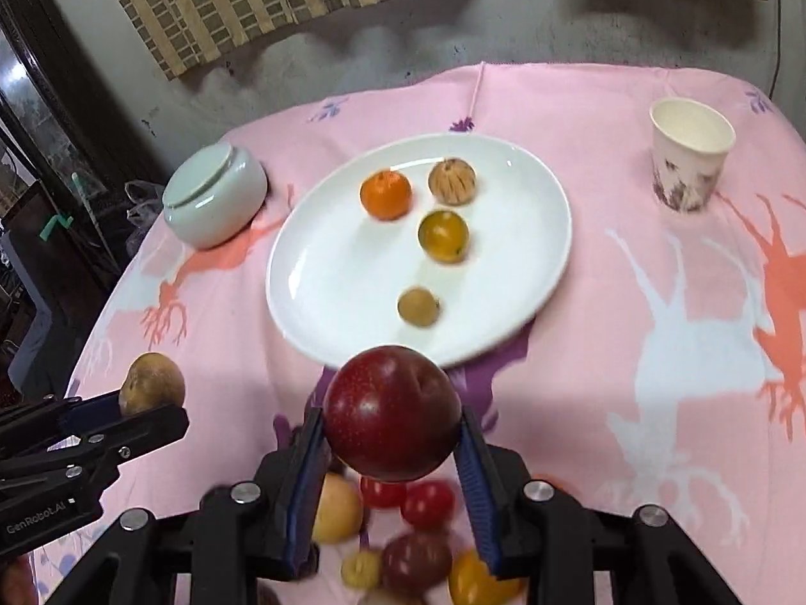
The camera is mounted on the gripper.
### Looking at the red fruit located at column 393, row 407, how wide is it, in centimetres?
Around 3.9 centimetres.

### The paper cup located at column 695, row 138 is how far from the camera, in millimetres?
Around 218 millimetres.

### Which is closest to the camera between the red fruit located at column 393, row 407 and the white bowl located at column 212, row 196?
The red fruit.

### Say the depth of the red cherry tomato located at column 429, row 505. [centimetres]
Around 20.4 centimetres.

